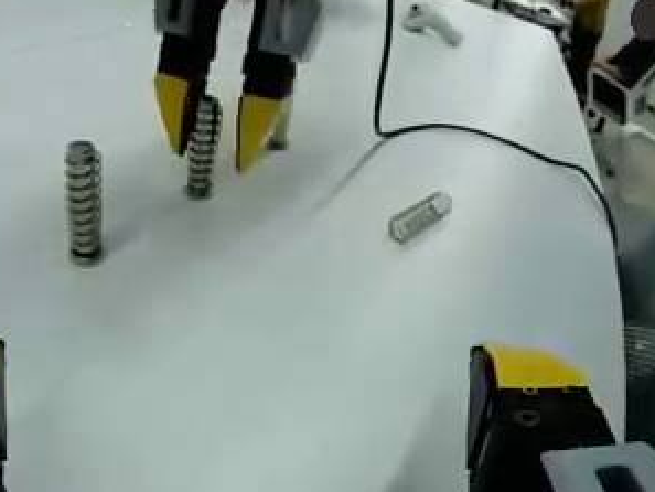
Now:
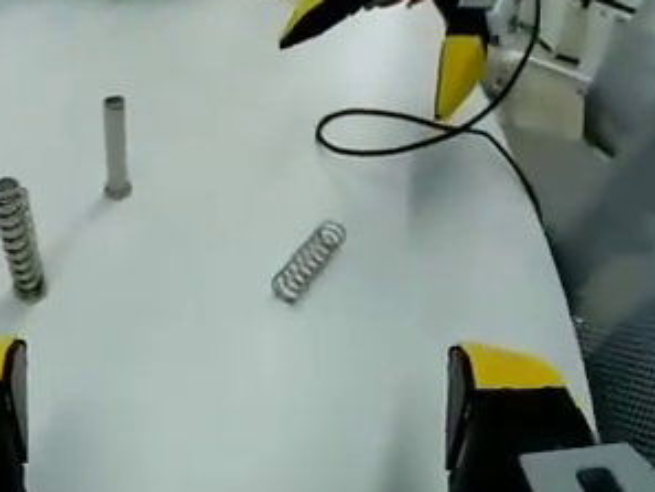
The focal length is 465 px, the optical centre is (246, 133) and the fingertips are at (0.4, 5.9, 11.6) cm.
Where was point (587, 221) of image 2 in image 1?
[652, 249]
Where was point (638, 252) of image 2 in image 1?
out of view
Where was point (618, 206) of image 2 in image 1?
out of view
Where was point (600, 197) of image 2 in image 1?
out of view
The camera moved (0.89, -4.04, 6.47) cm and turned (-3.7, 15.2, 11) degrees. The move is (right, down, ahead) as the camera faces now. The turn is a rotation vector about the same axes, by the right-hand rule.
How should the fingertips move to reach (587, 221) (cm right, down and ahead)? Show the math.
Match in image 1: (652, 249)
Lens distortion: too large to triangulate
Depth ~ 23.0 cm
Right of the camera ~ 21.4 cm
Down from the camera ~ 5.5 cm
Offset = (right, down, depth) - fingertips = (21.4, 5.5, 23.0) - (0.4, 5.9, 11.6) = (21.0, -0.4, 11.4) cm
Would the fingertips close on that exact spot? no
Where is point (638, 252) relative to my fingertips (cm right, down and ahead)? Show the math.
Match in image 1: out of view, so can't triangulate
Depth ~ 19.0 cm
Right of the camera ~ 22.6 cm
Down from the camera ~ 6.9 cm
Offset = (right, down, depth) - fingertips = (22.6, 6.9, 19.0) - (0.4, 5.9, 11.6) = (22.2, 1.0, 7.4) cm
Would the fingertips close on that exact spot? no
